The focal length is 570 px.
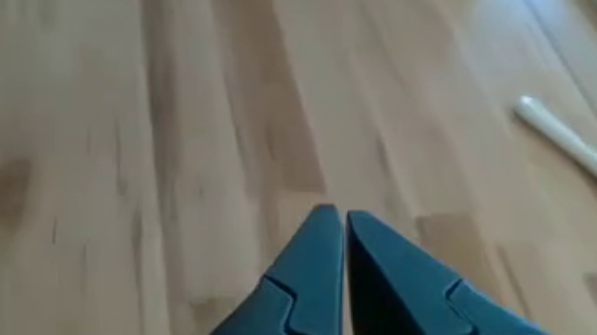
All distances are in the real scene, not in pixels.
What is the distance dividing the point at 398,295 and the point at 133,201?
8.48 inches

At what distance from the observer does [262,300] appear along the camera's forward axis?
69 mm

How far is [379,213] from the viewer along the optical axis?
11.87 inches

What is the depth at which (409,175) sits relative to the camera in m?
0.32

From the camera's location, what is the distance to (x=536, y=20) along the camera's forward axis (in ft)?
1.49

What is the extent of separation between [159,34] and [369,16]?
0.15 metres

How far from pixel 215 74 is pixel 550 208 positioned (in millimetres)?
213

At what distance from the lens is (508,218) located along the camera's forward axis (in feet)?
1.06

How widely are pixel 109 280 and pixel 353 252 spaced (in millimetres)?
183

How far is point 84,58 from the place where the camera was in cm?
30.7

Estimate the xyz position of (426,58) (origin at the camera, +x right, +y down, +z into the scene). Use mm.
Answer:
(89, -76, 388)

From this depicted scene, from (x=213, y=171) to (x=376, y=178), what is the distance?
8.9 cm

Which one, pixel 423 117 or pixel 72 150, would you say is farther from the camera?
pixel 423 117

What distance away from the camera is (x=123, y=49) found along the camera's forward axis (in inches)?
12.52

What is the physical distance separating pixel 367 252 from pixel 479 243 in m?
0.24

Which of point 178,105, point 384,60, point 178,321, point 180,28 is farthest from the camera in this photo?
point 384,60

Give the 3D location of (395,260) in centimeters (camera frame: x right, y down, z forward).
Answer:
(1.4, 1.3, 8.1)

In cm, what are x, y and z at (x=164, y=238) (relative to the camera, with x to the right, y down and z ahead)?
(-6.1, 3.2, 26.1)

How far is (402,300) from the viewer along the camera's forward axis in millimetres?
70

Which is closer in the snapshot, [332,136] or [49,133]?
[49,133]

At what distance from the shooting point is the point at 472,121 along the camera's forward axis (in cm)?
36.4

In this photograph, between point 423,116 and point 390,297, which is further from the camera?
point 423,116

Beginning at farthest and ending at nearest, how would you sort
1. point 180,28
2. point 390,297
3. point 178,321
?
point 180,28, point 178,321, point 390,297
